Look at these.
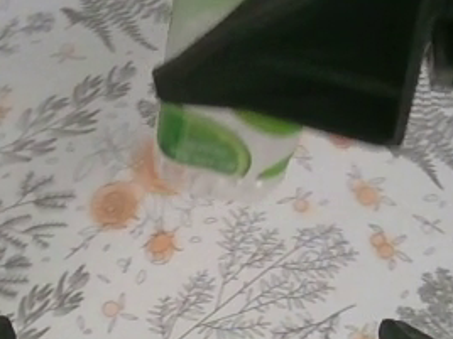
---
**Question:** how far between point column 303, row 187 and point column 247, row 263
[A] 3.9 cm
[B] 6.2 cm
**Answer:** B

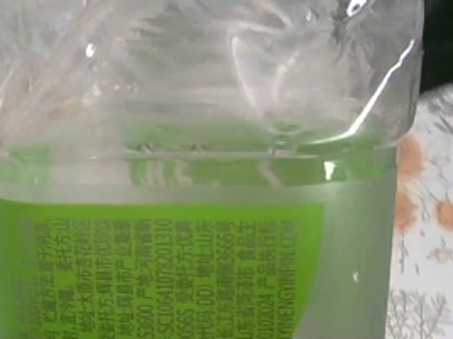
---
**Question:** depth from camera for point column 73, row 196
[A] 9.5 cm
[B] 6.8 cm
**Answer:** B

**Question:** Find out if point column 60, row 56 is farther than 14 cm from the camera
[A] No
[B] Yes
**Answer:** A

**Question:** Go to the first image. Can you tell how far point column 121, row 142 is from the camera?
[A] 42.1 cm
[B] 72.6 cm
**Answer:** A

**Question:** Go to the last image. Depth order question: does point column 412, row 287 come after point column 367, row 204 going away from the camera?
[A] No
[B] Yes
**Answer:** B

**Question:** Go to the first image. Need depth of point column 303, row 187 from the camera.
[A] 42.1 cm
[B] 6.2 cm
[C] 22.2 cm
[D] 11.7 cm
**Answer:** A

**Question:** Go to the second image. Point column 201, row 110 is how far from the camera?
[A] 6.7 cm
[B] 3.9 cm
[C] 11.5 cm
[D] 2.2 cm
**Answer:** A

